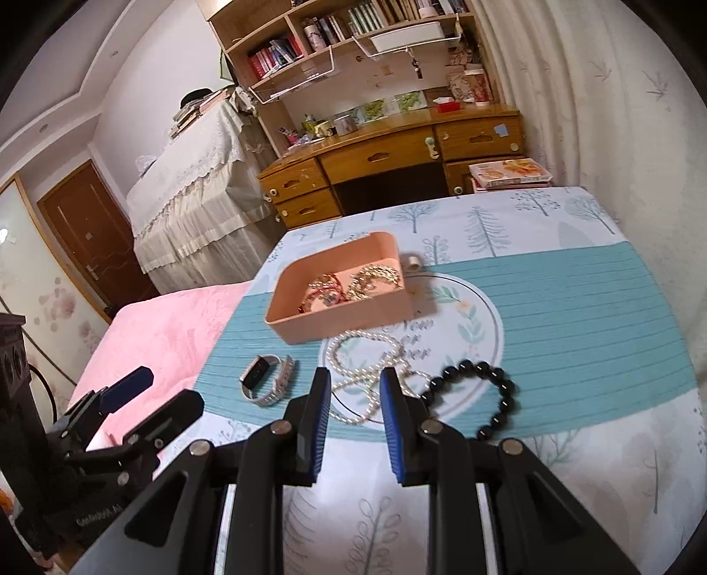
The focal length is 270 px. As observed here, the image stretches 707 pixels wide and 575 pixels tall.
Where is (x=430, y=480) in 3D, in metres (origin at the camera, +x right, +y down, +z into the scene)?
(0.022, 0.050, 0.063)

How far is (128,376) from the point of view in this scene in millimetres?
154

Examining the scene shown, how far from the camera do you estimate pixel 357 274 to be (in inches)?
14.47

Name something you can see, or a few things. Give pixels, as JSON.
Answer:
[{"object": "brown door", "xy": [94, 233]}]

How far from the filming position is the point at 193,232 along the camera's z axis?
4.496ft

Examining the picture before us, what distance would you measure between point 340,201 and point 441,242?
0.910 m

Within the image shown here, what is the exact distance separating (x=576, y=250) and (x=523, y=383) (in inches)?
8.34

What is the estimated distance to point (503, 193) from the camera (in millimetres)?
408

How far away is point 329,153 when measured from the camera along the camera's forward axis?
0.990 metres

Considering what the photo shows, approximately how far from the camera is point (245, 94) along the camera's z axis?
966 mm

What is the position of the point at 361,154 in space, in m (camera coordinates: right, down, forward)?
(0.028, -0.600, 0.963)

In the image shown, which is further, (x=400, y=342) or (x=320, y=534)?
(x=400, y=342)

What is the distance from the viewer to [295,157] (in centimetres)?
108.1

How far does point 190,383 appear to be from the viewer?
1.875ft

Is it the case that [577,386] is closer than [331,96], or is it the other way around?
[577,386]

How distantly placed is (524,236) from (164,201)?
194.6 centimetres

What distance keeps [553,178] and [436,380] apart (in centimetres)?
86.0

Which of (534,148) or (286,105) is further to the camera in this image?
(286,105)
